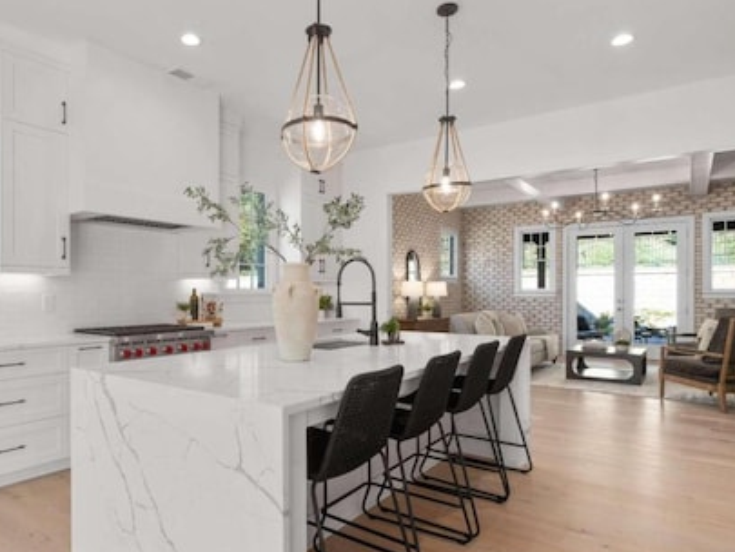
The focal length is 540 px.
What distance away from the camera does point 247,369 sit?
215 centimetres

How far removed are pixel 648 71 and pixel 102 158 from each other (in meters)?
4.42

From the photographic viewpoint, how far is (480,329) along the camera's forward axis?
7672 mm

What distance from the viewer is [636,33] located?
4110 mm

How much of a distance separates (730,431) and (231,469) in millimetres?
4779

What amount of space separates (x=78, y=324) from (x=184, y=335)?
2.77ft

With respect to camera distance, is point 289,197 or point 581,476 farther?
point 289,197

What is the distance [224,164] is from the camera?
5275 mm

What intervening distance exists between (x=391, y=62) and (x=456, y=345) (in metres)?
2.40

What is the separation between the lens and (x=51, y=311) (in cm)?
384

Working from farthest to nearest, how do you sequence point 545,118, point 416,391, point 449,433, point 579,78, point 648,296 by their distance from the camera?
point 648,296 > point 545,118 > point 579,78 > point 449,433 > point 416,391

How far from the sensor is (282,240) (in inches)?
252

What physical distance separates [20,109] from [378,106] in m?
3.16

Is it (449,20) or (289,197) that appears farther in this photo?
(289,197)

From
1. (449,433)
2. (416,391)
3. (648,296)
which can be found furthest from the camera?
(648,296)

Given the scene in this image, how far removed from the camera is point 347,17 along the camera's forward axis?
3617 millimetres

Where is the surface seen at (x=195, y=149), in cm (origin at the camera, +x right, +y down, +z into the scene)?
(-148, -107, 447)

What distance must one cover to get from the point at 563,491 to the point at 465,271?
784cm

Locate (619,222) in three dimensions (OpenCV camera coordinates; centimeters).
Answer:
(416, -88, 967)

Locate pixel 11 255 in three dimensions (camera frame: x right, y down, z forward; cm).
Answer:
(-240, -14, 337)

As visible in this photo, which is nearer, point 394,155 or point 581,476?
point 581,476

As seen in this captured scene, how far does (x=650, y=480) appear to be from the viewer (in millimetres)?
3589

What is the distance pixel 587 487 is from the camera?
3.41 meters
